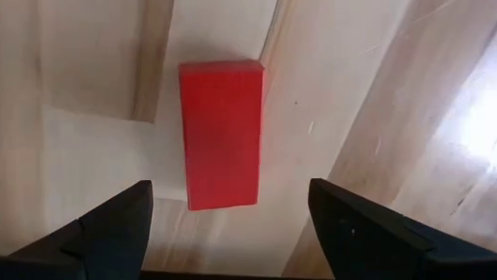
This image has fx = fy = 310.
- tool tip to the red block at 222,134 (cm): 2
